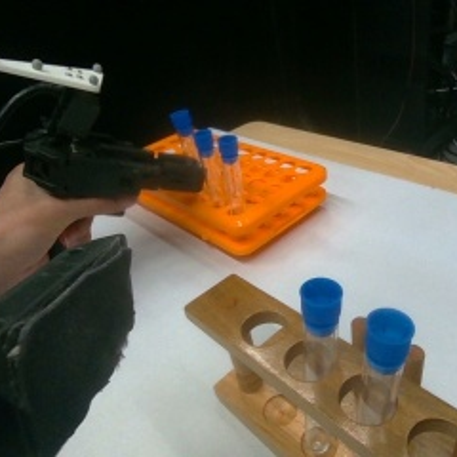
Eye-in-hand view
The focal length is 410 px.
Please work out how wide the blue-capped test tube at (x=389, y=326) is. [inches]
Answer: 0.5 in.
Could you estimate how far the orange rack at (x=282, y=179) is from the camera?
A. 8.8 in B. 16.1 in
Answer: B
Estimate how far the blue-capped test tube at (x=389, y=326) lies from the orange rack at (x=282, y=179) in the physical scene.
A. 11.1 in B. 6.6 in
Answer: A
